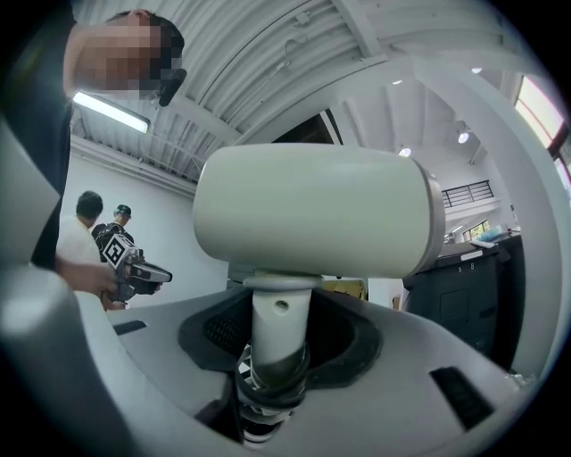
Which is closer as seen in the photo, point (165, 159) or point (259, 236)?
point (259, 236)

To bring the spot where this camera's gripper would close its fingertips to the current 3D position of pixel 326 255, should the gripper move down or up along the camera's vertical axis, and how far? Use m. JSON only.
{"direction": "up", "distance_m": 0.039}

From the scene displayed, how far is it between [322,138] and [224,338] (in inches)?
69.25

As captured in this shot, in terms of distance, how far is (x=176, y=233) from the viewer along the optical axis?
2.048 metres

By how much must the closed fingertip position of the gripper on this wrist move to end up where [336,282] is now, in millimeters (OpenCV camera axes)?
(389, 355, 769)

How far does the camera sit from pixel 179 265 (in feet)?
6.540

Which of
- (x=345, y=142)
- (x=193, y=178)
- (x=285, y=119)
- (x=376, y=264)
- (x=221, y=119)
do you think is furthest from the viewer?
(x=193, y=178)

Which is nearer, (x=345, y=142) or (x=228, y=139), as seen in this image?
(x=345, y=142)

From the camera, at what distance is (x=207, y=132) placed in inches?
59.18

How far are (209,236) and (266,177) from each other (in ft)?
0.143

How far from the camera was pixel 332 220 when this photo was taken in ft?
0.184

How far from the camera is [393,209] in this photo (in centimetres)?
5.2

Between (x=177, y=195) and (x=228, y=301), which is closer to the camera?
(x=228, y=301)

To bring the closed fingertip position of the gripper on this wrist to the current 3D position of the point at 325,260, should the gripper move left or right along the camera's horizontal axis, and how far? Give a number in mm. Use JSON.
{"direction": "right", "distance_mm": 27}

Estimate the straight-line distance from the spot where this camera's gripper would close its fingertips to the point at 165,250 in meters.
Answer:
2.672

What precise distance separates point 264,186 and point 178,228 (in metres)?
2.769

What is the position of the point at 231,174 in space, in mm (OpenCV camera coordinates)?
(-26, -25, 63)

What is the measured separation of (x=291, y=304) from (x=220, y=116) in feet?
6.555

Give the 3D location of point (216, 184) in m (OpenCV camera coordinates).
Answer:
(-0.034, -0.021, 0.064)

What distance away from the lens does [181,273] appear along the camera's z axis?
1988 mm

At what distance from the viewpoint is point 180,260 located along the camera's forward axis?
2.026 m

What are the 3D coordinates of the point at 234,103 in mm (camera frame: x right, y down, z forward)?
(-547, -1364, 1168)

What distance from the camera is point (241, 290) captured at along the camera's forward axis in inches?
3.11

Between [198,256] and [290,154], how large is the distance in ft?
9.271

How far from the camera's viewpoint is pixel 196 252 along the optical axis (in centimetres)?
228.9

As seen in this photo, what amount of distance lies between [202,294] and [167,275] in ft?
8.367

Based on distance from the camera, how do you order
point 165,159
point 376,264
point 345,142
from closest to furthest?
point 376,264, point 345,142, point 165,159
